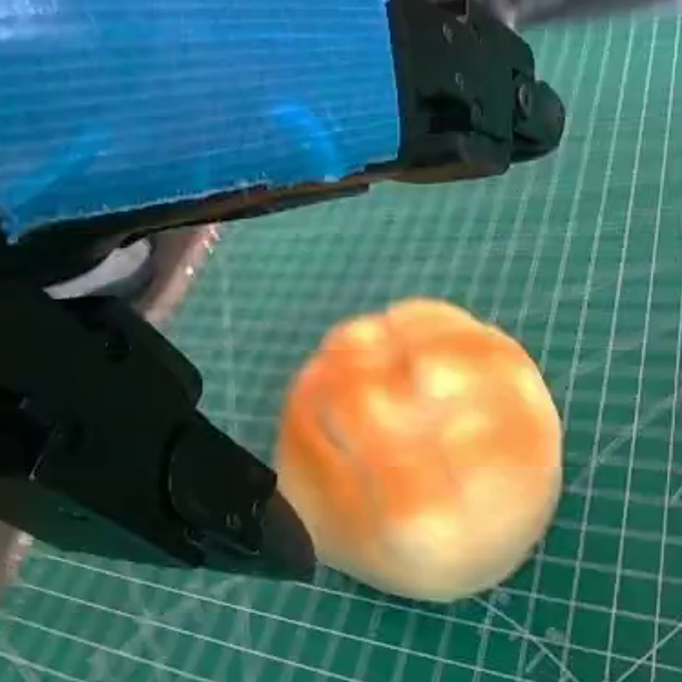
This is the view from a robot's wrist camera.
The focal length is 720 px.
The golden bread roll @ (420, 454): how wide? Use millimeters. 71 millimeters.
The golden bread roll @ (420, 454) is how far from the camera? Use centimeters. 16.0 centimeters.
